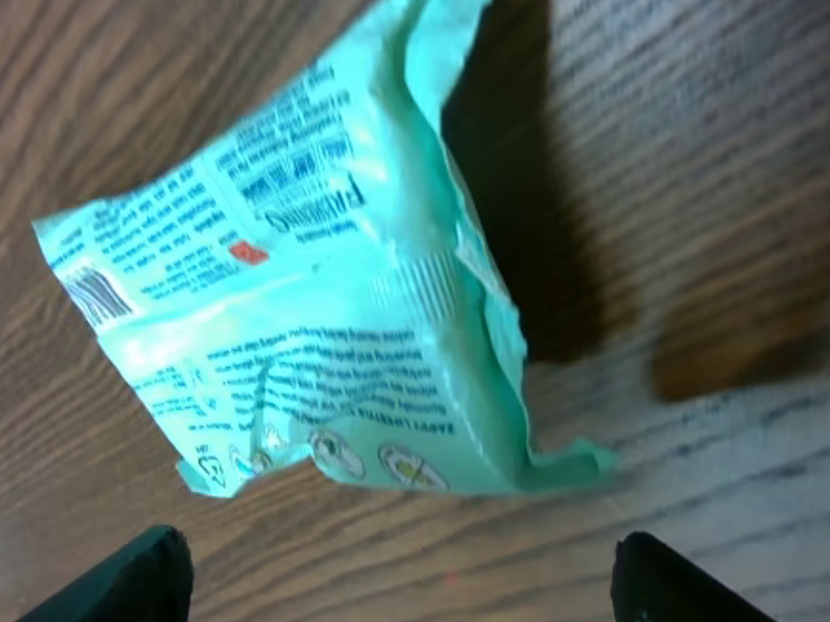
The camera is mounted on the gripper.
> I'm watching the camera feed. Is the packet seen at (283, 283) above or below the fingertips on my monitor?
above
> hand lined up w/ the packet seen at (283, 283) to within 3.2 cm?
no
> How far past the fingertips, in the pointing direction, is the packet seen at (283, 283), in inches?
approximately 0.7 in
